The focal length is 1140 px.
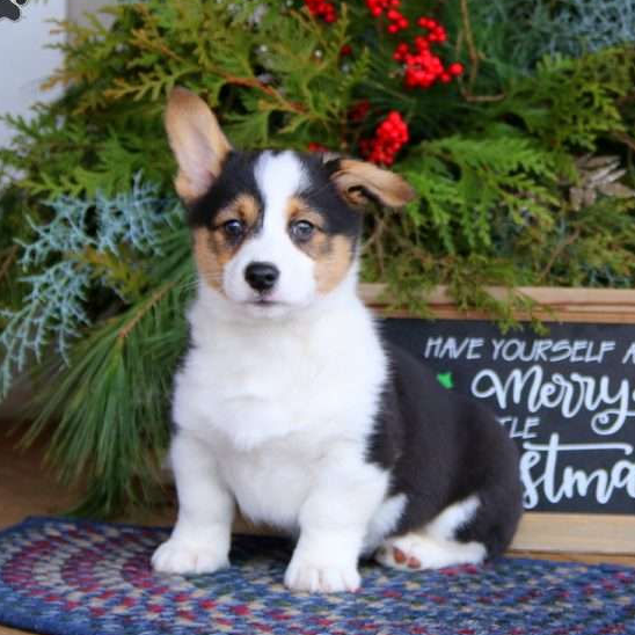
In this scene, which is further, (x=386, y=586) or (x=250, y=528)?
(x=250, y=528)

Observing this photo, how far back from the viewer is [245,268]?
1930 mm

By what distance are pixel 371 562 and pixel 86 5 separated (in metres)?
2.24

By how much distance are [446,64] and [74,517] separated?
1353 mm

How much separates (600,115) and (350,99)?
58cm

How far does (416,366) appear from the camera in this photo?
7.56ft

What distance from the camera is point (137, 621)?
1.78 m

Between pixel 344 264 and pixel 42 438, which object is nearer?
pixel 344 264

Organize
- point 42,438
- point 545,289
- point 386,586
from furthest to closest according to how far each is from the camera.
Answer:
point 42,438, point 545,289, point 386,586

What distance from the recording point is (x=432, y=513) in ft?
7.39

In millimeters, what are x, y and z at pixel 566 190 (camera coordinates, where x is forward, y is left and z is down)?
(2777, -606, -310)

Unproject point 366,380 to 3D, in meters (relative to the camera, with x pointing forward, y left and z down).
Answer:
(2.12, -0.09, 0.12)

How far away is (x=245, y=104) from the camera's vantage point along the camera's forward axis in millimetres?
2603

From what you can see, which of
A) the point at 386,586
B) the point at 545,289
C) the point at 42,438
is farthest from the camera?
the point at 42,438

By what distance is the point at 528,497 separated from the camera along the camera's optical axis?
2475 millimetres

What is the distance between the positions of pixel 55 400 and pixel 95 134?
0.72 meters

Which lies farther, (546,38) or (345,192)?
(546,38)

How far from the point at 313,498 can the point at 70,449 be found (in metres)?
0.68

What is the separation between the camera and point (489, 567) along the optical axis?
2.25 m

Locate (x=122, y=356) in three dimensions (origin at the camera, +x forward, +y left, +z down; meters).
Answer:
(2.49, 0.43, 0.08)

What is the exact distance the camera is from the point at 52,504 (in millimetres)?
2688

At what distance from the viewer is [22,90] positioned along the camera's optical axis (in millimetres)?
3503

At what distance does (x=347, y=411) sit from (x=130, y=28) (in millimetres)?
1215
